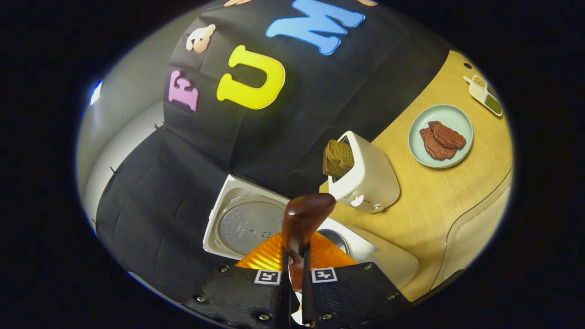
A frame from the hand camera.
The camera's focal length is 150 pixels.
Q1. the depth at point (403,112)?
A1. 42.0 centimeters

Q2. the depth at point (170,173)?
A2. 75.2 centimeters

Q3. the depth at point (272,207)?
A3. 30.6 centimeters

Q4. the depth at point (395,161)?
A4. 38.8 centimeters

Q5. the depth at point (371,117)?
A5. 51.0 centimeters

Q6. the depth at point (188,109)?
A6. 70.3 centimeters

